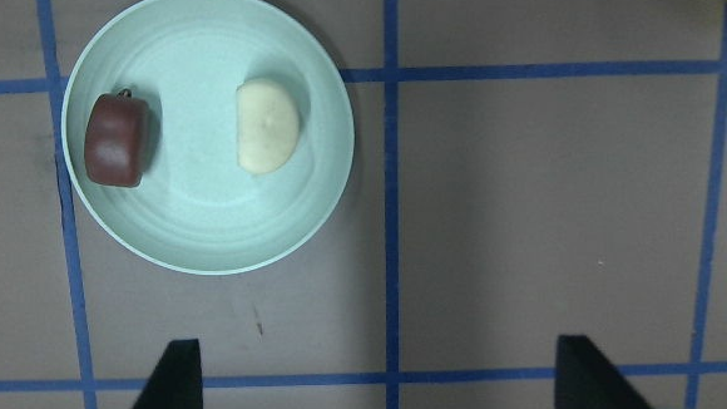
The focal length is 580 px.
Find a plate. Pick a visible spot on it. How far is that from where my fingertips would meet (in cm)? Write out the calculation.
Where the fingertips would meet: at (374, 352), depth ≈ 16.0 cm
Plate: at (206, 260), depth ≈ 42.5 cm
Ahead = object depth − fingertip depth = 42.5 − 16.0 = 26.5 cm
Right of the fingertips ≈ -10.4 cm
Down from the fingertips ≈ 2.9 cm
Total distance = √(ahead² + right² + down²) = √(26.5² + (-10.4)² + 2.9²) = 28.6 cm
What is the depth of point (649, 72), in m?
0.421
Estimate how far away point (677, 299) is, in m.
0.453
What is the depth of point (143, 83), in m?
0.416
